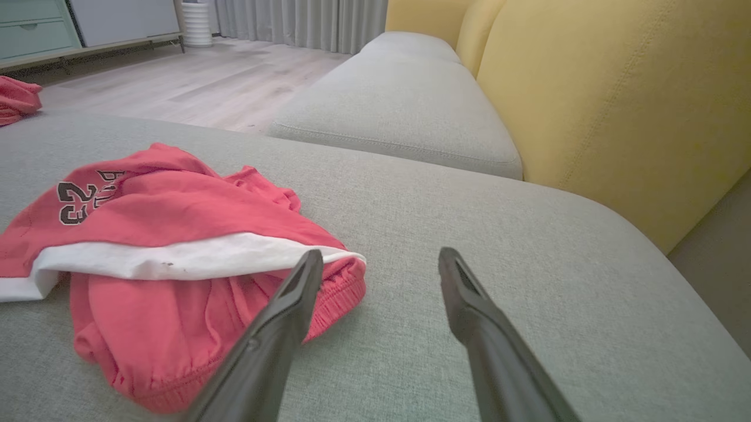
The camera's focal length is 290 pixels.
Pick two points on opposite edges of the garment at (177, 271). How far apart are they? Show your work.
True span ~ 18.7 cm
Edge pixels: (102, 369), (255, 170)
Apparent span = sqrt((255 - 102)**2 + (369 - 170)**2) = 251 px
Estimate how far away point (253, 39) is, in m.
3.33
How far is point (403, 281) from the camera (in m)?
0.23
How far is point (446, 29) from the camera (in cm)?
226.1
